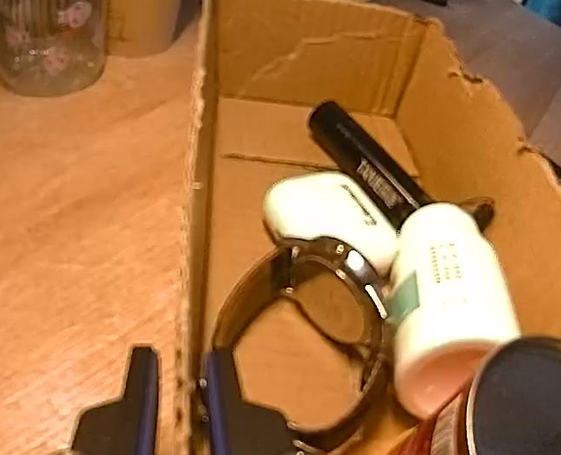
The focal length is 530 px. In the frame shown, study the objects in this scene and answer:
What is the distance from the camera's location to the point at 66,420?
0.475 feet

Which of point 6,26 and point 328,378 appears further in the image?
point 6,26

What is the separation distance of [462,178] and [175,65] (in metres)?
0.18

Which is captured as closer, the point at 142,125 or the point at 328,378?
the point at 328,378

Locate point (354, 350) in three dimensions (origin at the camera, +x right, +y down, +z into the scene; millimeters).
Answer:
(27, 42, 182)

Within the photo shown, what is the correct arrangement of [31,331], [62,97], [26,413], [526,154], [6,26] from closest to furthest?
[26,413] < [31,331] < [526,154] < [6,26] < [62,97]

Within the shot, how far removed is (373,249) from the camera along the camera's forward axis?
19.4 cm

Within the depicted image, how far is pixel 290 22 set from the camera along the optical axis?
263 mm

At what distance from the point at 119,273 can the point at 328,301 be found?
0.08m

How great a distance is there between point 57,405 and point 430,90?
22.6cm

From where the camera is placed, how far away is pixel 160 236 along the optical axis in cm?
20.9

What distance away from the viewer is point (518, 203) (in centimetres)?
18.8

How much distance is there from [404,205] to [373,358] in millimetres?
82

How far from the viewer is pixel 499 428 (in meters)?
0.10

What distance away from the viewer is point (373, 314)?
160 mm

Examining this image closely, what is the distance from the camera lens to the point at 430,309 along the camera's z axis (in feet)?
0.50

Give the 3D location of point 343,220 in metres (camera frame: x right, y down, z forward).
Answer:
(0.024, -0.003, 0.201)
